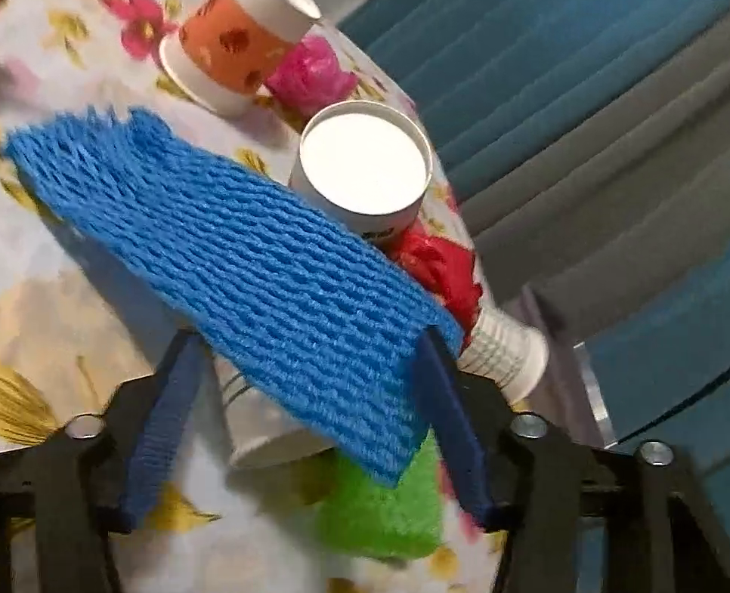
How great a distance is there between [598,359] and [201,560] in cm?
61.5

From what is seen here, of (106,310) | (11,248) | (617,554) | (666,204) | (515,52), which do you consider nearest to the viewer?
(617,554)

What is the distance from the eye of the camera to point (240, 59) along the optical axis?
22.1cm

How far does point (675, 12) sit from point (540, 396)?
644 mm

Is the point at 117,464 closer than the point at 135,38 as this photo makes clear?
Yes

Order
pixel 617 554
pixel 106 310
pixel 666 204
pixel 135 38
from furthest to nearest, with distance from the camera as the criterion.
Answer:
pixel 666 204
pixel 135 38
pixel 106 310
pixel 617 554

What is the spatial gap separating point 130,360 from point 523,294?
407 mm

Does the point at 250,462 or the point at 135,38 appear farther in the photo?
the point at 135,38

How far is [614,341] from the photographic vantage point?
59.5 centimetres

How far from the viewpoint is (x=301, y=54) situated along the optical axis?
0.273m

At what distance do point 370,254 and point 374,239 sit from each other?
0.032m

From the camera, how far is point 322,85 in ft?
0.957

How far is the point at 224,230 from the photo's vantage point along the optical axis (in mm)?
137

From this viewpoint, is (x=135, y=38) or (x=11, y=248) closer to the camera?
(x=11, y=248)

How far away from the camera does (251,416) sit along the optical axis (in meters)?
0.128

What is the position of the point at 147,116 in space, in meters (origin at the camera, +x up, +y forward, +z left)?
(0.073, 0.163, 0.089)

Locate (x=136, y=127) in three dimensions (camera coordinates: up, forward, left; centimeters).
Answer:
(6.6, 15.8, 9.1)

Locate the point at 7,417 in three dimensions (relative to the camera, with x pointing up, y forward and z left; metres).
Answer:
(-0.039, 0.097, 0.097)

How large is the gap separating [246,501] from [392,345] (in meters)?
0.082

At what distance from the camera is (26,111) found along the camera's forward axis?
0.444 ft

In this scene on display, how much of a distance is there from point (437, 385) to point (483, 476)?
1.21 inches

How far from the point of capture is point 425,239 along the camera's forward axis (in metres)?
0.179

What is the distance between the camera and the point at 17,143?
0.411 feet
